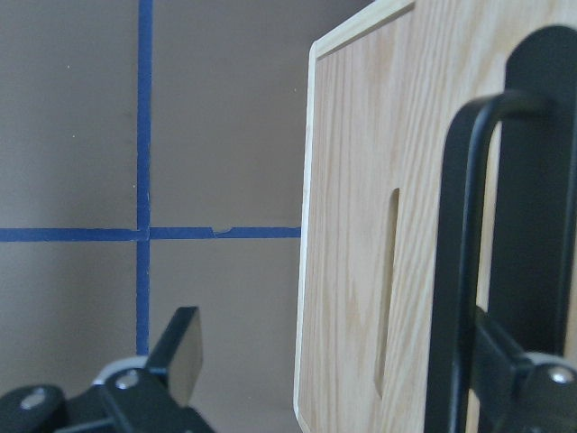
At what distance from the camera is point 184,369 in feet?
0.403

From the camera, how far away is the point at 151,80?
1.048 feet

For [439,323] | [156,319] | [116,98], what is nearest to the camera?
[439,323]

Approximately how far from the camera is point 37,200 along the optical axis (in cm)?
30.8

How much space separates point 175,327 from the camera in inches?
4.99

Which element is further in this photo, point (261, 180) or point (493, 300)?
point (261, 180)

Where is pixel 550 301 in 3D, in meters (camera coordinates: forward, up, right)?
(0.137, -0.028, 0.083)

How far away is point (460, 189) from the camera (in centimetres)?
13.1

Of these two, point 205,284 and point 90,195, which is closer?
point 90,195

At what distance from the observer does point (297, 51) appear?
1.150 feet

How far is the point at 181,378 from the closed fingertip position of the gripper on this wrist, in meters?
0.059

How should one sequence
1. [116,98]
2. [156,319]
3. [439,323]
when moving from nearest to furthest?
[439,323] < [116,98] < [156,319]

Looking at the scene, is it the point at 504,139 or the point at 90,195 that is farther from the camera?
the point at 90,195

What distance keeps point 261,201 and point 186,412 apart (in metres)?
0.284

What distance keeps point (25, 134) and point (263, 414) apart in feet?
1.005

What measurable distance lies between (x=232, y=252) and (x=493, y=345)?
10.48 inches

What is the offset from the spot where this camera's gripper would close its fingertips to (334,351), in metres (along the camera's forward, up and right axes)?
(0.146, -0.060, 0.017)

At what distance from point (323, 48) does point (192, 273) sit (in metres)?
0.210

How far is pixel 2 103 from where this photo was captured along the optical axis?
29.2 cm

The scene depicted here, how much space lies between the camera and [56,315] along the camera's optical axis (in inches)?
12.73

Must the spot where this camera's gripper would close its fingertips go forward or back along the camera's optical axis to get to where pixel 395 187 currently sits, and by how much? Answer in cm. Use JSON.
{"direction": "forward", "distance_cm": 7.0}

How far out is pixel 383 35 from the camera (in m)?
0.241

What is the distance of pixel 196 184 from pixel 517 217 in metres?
0.251

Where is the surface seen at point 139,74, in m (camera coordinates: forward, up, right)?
(0.316, 0.106, -0.117)

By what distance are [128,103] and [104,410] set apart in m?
0.272

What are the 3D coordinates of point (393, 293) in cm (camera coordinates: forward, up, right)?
(23.1, -4.3, 5.3)

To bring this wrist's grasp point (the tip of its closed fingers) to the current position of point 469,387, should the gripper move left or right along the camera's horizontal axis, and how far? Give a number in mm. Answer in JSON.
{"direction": "right", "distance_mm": 43}
